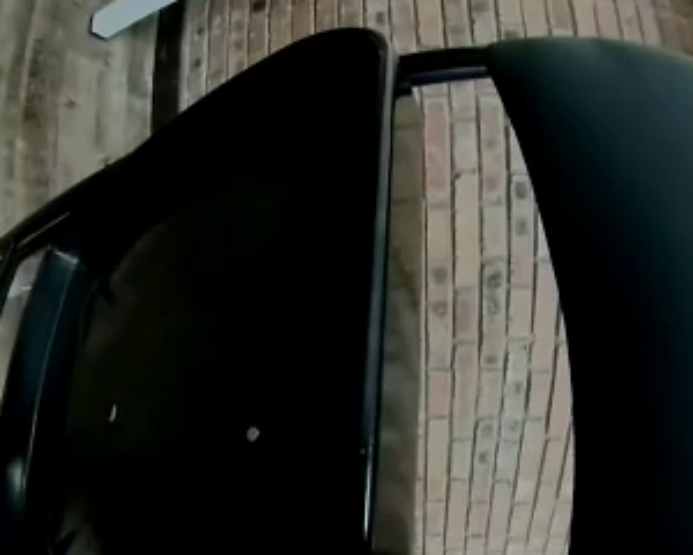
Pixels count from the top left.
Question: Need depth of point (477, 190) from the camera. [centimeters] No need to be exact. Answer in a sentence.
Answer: The range from the camera to point (477, 190) is 72 centimeters.

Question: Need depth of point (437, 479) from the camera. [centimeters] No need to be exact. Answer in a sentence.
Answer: The range from the camera to point (437, 479) is 72 centimeters.

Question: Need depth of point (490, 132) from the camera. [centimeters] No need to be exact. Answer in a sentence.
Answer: The range from the camera to point (490, 132) is 71 centimeters.

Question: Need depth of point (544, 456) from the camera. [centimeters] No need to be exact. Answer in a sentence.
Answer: The range from the camera to point (544, 456) is 66 centimeters.

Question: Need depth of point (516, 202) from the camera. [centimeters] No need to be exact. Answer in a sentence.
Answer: The range from the camera to point (516, 202) is 70 centimeters.

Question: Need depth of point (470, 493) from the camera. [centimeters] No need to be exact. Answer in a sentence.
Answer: The range from the camera to point (470, 493) is 70 centimeters.

